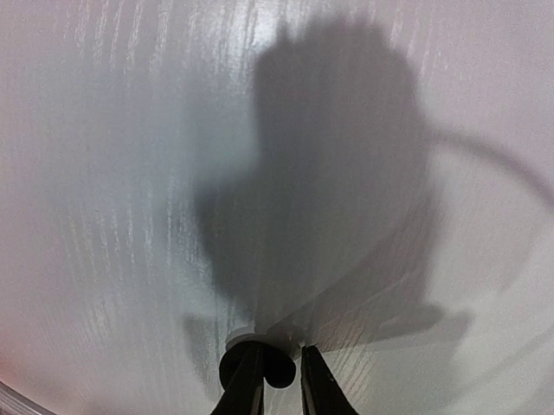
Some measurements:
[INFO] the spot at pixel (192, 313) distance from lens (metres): 0.094
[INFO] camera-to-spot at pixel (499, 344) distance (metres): 0.100
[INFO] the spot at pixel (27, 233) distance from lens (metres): 0.086
